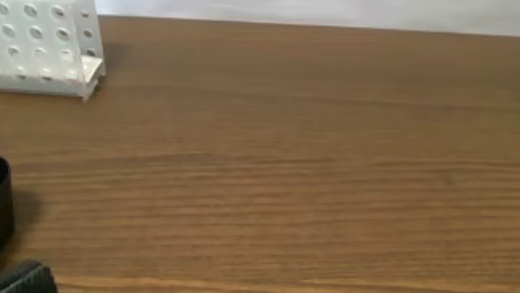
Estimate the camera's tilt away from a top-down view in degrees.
54
